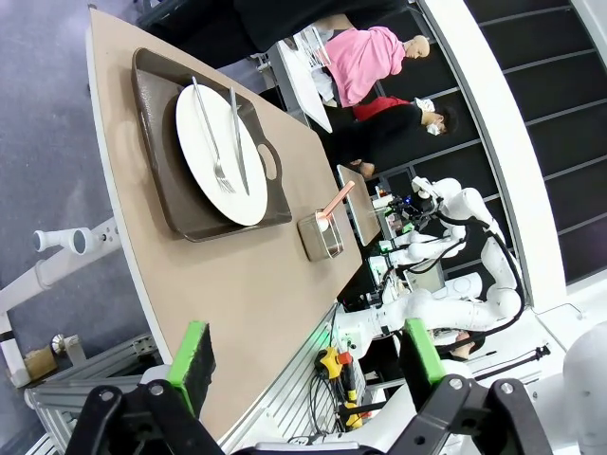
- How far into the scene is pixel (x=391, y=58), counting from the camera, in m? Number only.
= 2.12
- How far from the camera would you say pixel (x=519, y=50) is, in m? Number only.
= 3.62
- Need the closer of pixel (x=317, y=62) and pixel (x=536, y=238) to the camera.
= pixel (x=317, y=62)
